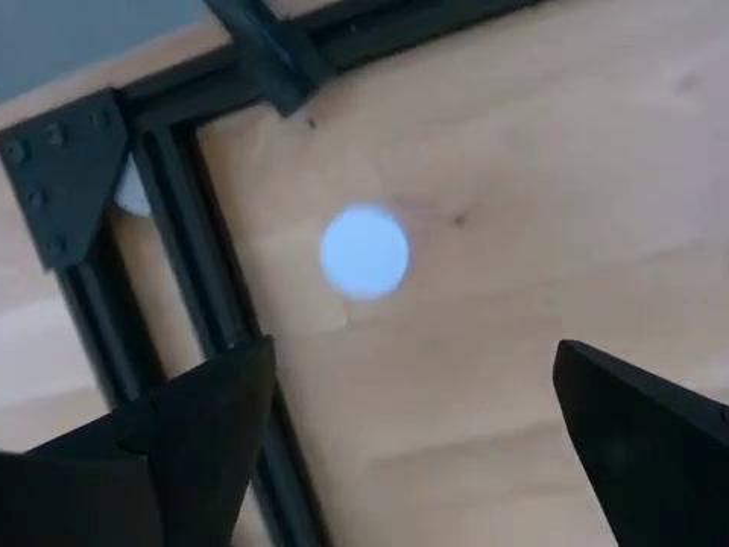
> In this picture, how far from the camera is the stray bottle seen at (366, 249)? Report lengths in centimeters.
Maybe 14.0 cm.
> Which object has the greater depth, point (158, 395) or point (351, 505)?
Point (351, 505) is the more distant one.
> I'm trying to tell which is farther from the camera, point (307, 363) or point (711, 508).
Point (307, 363), by depth.
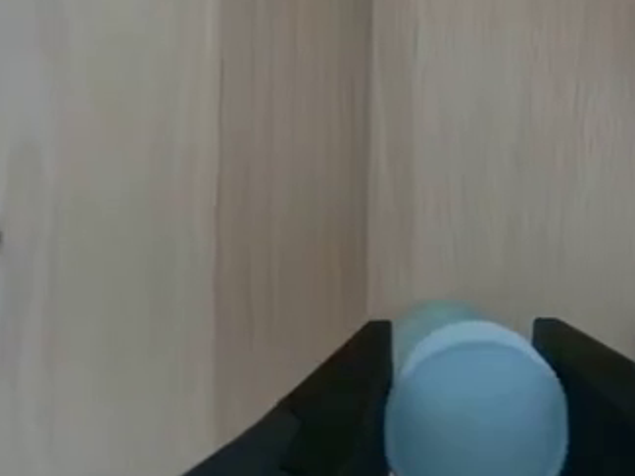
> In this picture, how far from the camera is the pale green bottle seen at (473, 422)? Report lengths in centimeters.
Maybe 8.1 cm.
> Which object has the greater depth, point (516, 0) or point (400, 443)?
Point (516, 0) is the more distant one.
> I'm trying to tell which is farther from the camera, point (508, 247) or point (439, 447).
Point (508, 247), by depth.
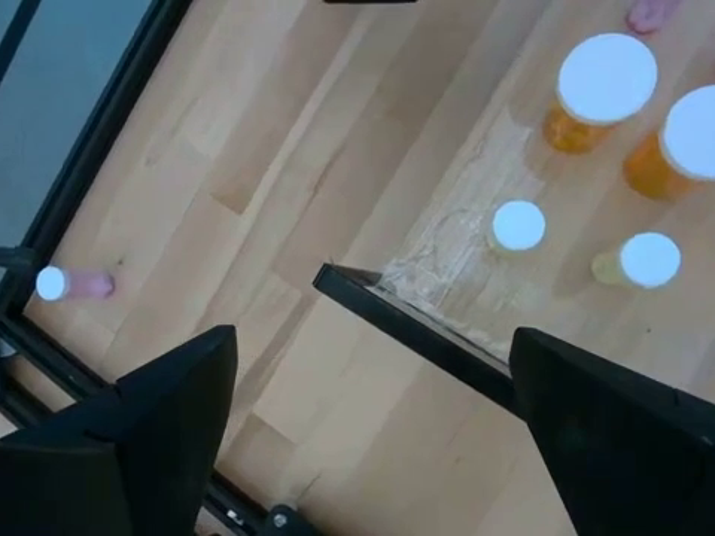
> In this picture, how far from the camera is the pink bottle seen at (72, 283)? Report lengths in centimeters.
Maybe 36.8 cm.
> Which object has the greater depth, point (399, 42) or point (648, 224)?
Point (399, 42) is the more distant one.
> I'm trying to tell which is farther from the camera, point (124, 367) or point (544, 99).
Point (124, 367), by depth.
